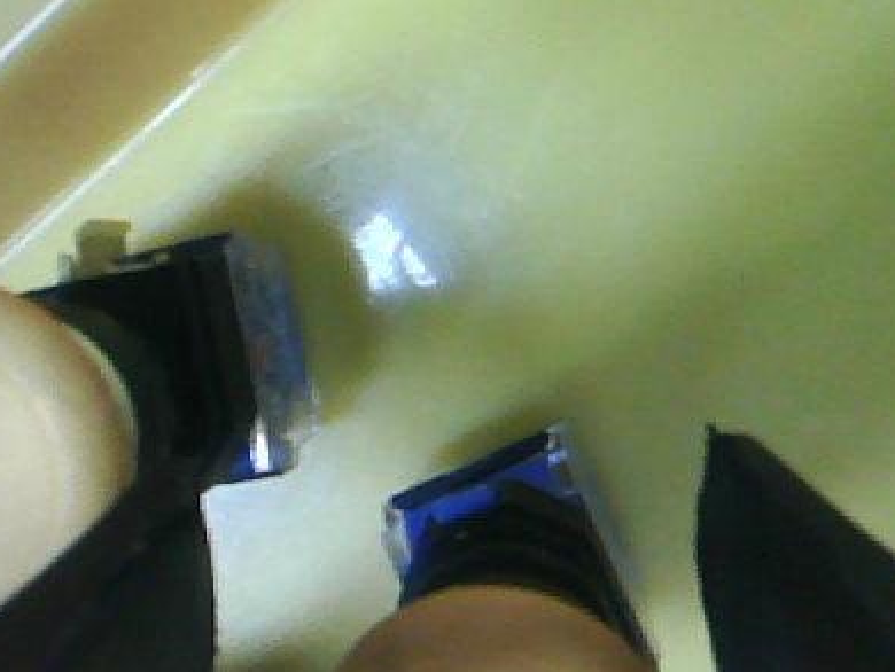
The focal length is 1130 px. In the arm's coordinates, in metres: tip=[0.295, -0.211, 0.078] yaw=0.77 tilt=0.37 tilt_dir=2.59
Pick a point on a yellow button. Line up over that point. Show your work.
Yellow button: pixel (496, 668)
Where the gripper would land: (508, 424)
Error right in the image: about 0.003 m
Error up in the image: about -0.010 m
Image right, in the arm's axes = (cos(yaw), sin(yaw)) = (cos(0.77), sin(0.77)) = (0.718, 0.696)
Image up, in the arm's axes = (-sin(yaw), cos(yaw)) = (-0.696, 0.718)
Move = error right * image right + error up * image up = 0.003 * (0.718, 0.696) + (-0.010) * (-0.696, 0.718) = (0.009, -0.005) m
Target = tip + move = (0.295, -0.211) + (0.009, -0.005) = (0.304, -0.216) m
Distance to move = sqrt(0.009^2 + (-0.005)^2) = 0.010 m
Lined up already (within 0.02 m)? 0.010 < 0.02, so yes
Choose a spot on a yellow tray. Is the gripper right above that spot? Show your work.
Yellow tray: pixel (749, 47)
Where the gripper would land: (508, 424)
Error right in the image: about 0.039 m
Error up in the image: about 0.059 m
Image right, in the arm's axes = (cos(yaw), sin(yaw)) = (cos(0.77), sin(0.77)) = (0.718, 0.696)
Image up, in the arm's axes = (-sin(yaw), cos(yaw)) = (-0.696, 0.718)
Move = error right * image right + error up * image up = 0.039 * (0.718, 0.696) + 0.059 * (-0.696, 0.718) = (-0.013, 0.070) m
Target = tip + move = (0.295, -0.211) + (-0.013, 0.070) = (0.282, -0.141) m
Distance to move = sqrt((-0.013)^2 + 0.070^2) = 0.071 m
Lined up (within 0.02 m)? 0.071 >= 0.02, so no
